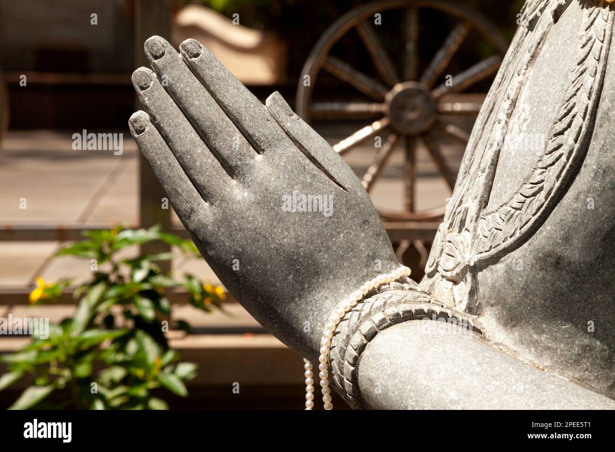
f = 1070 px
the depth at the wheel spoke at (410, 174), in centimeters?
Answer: Roughly 403.9 cm.
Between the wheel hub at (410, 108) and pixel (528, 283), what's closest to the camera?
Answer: Pixel (528, 283).
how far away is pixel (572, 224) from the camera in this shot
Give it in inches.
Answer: Roughly 78.9 in.
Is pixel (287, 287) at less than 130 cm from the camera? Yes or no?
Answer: No.
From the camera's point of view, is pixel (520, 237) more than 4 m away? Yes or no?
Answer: No.
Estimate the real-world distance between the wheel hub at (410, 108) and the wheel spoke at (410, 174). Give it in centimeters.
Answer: Roughly 27.2 cm.
